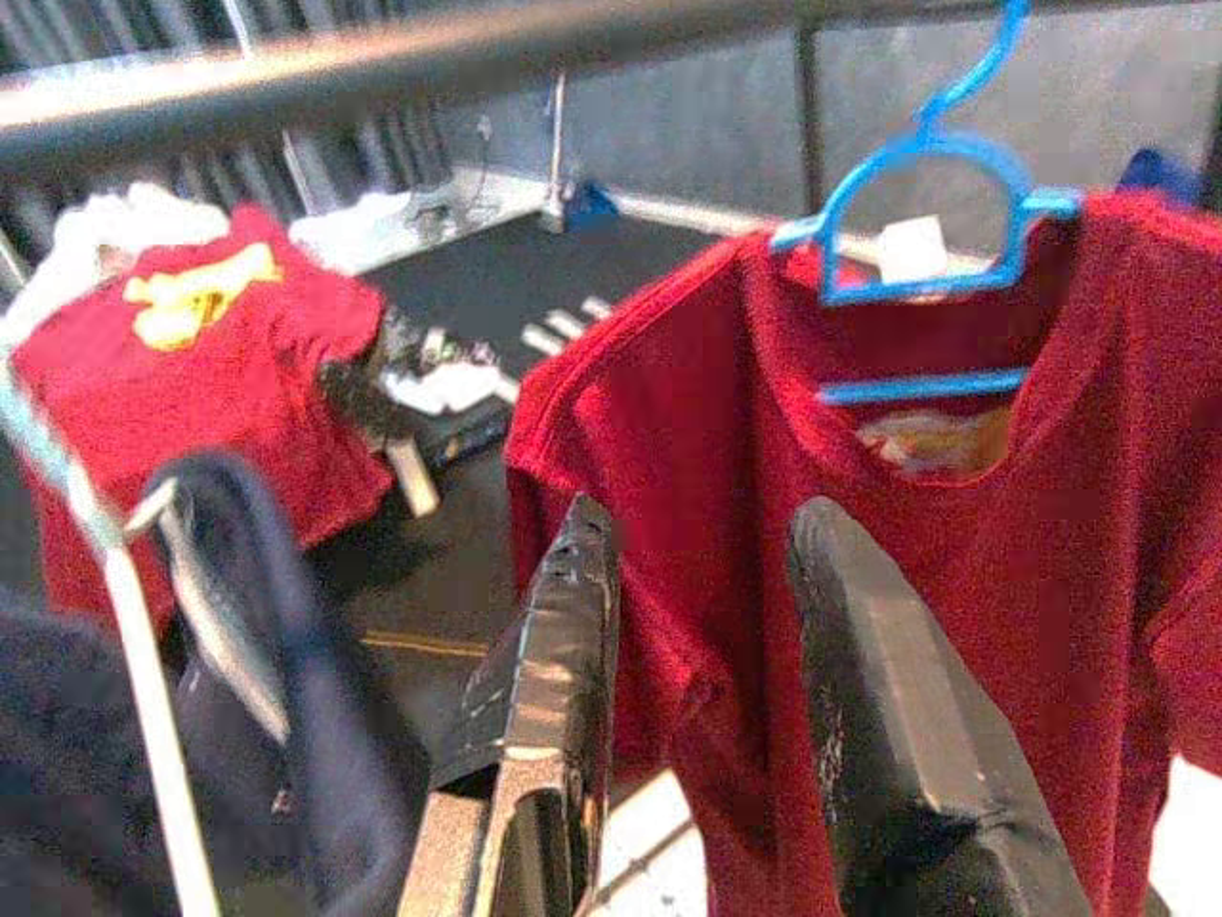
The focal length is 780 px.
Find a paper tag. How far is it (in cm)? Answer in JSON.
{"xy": [909, 243], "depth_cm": 35.0}
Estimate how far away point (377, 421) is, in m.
1.11
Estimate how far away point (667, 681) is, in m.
0.37
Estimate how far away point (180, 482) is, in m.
0.26
